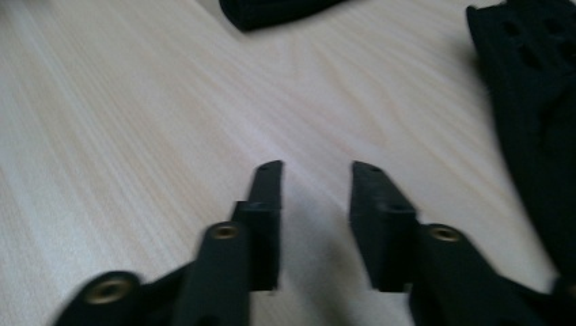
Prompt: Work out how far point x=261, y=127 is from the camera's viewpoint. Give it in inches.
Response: 5.4

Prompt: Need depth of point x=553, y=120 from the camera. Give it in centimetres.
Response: 13.3

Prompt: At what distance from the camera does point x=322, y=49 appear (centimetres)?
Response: 16.6

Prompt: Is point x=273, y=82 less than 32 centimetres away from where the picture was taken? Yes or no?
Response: yes

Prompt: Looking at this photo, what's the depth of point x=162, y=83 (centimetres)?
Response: 14.7

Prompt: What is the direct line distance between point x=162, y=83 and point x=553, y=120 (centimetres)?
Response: 18.5

